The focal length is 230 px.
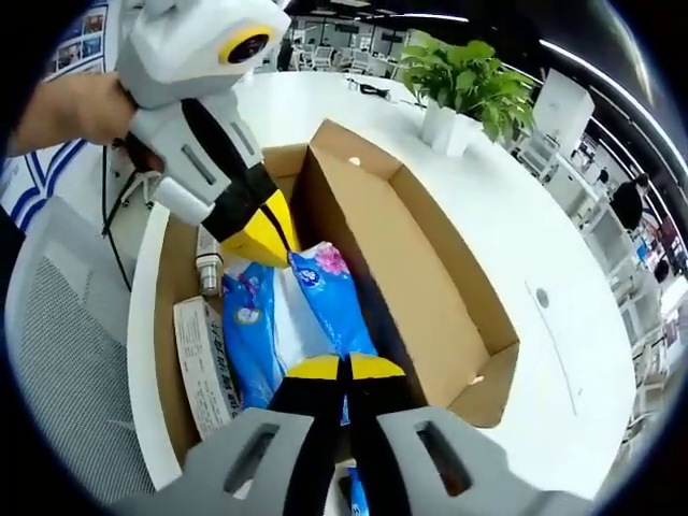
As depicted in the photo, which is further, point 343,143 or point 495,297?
point 343,143

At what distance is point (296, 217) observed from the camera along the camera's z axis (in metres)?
0.288

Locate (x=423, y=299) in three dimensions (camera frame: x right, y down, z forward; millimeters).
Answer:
(64, 37, 177)

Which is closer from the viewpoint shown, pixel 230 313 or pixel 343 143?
pixel 230 313

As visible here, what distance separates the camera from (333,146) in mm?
267

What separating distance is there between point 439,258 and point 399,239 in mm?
80

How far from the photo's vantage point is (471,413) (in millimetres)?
95

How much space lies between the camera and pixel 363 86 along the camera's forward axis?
800 mm

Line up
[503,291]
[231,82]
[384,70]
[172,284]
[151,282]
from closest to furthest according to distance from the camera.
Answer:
1. [231,82]
2. [172,284]
3. [151,282]
4. [503,291]
5. [384,70]

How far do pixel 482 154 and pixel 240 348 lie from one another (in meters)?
0.822

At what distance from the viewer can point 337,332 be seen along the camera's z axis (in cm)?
12.5

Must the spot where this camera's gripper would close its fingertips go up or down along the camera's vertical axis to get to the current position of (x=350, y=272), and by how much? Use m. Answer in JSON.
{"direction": "up", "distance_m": 0.042}

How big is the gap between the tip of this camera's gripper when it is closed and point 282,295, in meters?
0.061

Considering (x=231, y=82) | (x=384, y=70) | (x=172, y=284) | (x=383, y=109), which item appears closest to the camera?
(x=231, y=82)

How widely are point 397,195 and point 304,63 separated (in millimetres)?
5550

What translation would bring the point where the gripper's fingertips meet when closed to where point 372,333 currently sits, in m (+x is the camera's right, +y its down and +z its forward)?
(0.008, 0.001, 0.026)

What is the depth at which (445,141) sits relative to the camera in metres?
0.491

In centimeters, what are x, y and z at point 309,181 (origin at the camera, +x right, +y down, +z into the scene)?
(-4.2, -8.6, 25.4)

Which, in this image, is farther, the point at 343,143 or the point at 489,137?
the point at 489,137

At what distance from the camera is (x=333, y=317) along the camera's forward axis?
13.3cm

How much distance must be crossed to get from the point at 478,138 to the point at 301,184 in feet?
2.844

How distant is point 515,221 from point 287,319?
0.505 meters

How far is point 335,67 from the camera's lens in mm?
4101

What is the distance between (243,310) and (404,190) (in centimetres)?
27.7

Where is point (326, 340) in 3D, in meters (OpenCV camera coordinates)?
(-0.011, 0.050, 0.127)

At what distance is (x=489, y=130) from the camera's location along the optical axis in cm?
39.3

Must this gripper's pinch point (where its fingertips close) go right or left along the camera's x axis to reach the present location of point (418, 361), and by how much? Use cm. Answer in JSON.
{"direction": "right", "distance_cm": 3.4}
